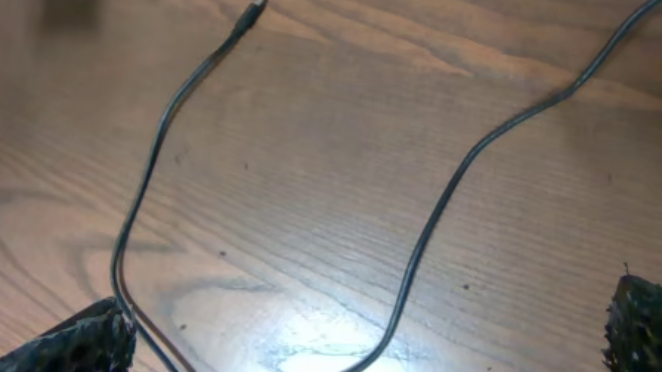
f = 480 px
How much distance separates the camera from point 265,259?
Depth: 34.6 centimetres.
Of point 461,115 and point 244,22, which has the smaller depth?
Point 461,115 is nearer.
Next, the distance between point 265,259 and point 519,67.
I'd say 21.7 centimetres.
Which is the more distant of point 473,52 and point 130,202?
The farther one is point 130,202.
What's the distance between point 244,22 and point 461,115?
It's about 18.1 centimetres.
is point 519,67 closer than 60 centimetres to the camera
yes
Point 646,160 — depth?
27.2 centimetres, roughly.
